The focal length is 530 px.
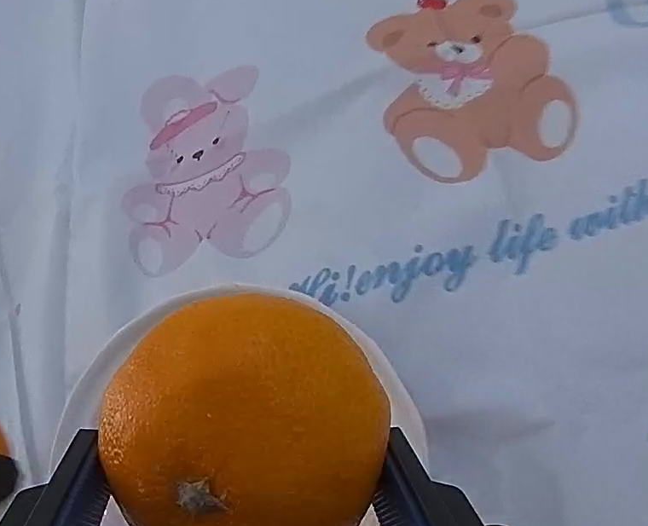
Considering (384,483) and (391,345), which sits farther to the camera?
(391,345)

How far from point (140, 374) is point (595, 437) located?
6.97 inches

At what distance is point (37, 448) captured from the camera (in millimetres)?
268

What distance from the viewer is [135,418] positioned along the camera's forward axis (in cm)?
9.3

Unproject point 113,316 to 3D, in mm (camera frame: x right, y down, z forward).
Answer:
(-123, 31, 290)

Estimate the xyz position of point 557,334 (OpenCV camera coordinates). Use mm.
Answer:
(100, 28, 207)

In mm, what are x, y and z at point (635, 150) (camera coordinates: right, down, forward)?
(153, -56, 219)

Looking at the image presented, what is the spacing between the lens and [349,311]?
247 millimetres

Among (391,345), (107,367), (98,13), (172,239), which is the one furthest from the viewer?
(98,13)

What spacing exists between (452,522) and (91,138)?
0.363 meters

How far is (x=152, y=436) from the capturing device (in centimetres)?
9.0

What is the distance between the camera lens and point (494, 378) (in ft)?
0.689

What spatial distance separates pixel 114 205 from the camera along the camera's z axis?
324 mm

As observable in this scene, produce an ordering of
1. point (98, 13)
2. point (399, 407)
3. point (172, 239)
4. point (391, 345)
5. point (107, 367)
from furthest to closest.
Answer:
point (98, 13), point (172, 239), point (107, 367), point (391, 345), point (399, 407)

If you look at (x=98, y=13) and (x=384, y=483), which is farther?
(x=98, y=13)

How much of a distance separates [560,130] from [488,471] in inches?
6.40

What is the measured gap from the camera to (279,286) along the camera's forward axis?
0.873 ft

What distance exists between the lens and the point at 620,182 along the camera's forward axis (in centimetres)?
21.8

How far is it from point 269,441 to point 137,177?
280 millimetres

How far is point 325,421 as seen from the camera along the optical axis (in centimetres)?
9.3

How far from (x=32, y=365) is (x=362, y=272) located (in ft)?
0.712

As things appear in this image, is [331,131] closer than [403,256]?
No

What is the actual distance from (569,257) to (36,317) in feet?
1.034
